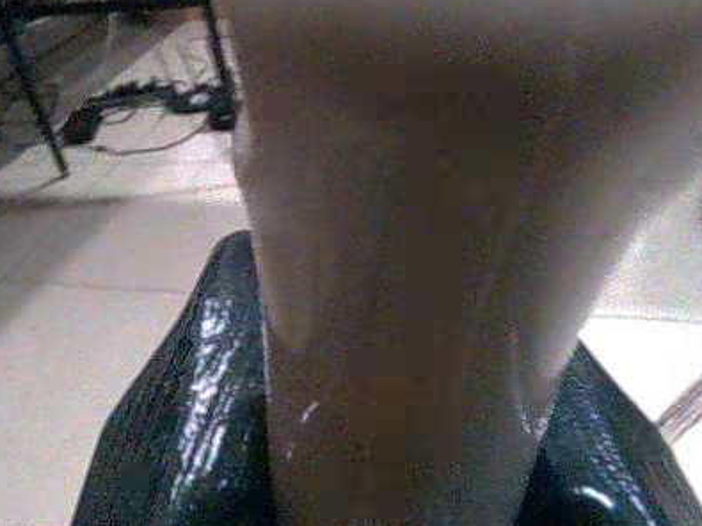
**Question:** what is distance between the surface at (452,87) and the surface at (507,518)
I need it in cm. Don't use digits.
**Answer:** four centimetres

**Question:** What's the distance from my viewpoint to the surface at (507,518) in cm? Don't use digits.
**Answer:** six centimetres

**Question:** What's the depth of the surface at (320,489) in this frame in cm? Don't use digits.
**Answer:** six centimetres

**Question:** How much distance separates the camera from the surface at (430,128) in cm? Don't use digits.
**Answer:** five centimetres

**Question:** Can you estimate how far the surface at (327,516) is from the surface at (123,420) in cm? Don't use digits.
**Answer:** two centimetres

**Question:** What is the direct line distance between the surface at (430,128) and the surface at (320,489) in cm? Don't use digits.
**Answer:** three centimetres

**Question:** Give me the depth of the surface at (452,87). I need it in cm. Don't use digits.
**Answer:** five centimetres

